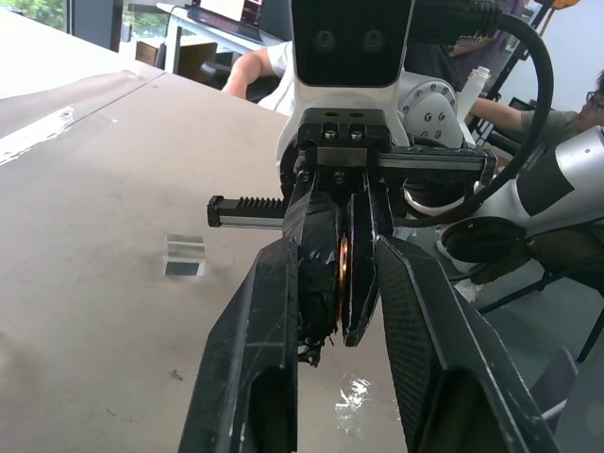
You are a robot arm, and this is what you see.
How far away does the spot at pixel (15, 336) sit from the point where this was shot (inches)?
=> 7.8
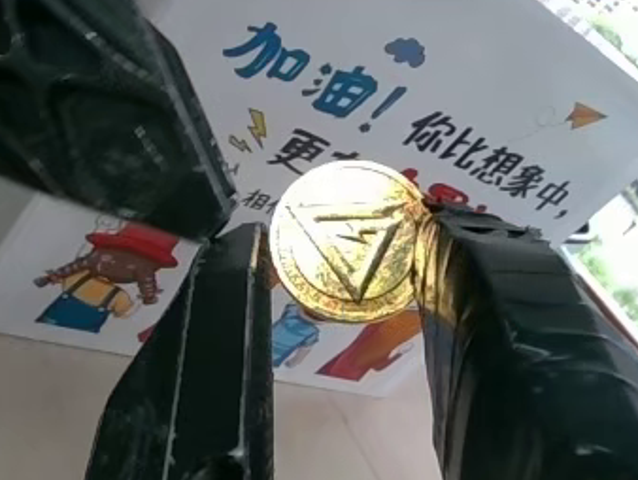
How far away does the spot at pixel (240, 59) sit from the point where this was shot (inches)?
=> 5.6
